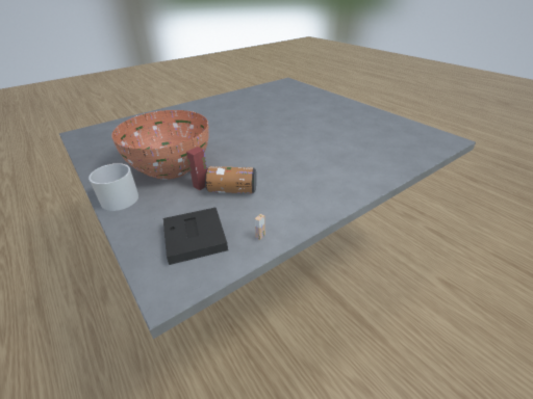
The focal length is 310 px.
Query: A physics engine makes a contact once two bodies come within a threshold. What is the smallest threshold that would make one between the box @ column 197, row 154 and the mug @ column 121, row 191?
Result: 139 mm
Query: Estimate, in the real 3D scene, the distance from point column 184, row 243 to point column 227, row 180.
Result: 202 mm
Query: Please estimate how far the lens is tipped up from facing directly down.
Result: 53 degrees
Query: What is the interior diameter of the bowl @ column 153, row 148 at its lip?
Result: 246 mm
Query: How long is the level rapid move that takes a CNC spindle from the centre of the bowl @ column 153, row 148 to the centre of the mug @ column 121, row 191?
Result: 177 mm
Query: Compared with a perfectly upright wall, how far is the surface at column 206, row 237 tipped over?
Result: 90 degrees
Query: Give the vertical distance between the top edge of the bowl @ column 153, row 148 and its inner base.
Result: 126 mm
